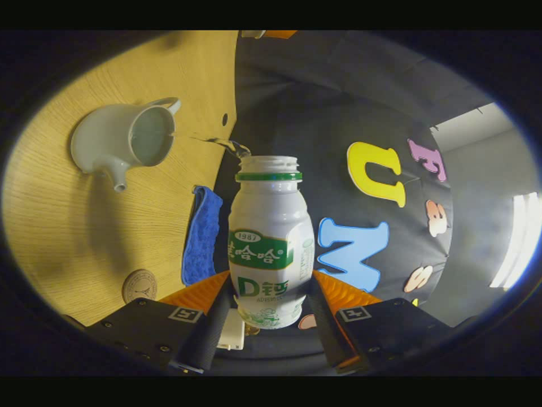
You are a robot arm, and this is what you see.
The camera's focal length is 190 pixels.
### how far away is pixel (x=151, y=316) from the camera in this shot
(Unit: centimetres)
About 5.6 cm from the camera.

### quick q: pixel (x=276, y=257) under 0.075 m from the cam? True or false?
False.

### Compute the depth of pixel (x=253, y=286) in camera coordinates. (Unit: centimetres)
Estimated at 10.4 cm.

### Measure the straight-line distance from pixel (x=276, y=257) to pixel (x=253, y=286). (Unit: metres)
I get 0.029 m.

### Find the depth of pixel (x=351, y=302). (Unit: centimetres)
Around 8.4 cm.

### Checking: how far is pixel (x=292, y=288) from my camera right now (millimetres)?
Depth: 108 mm.

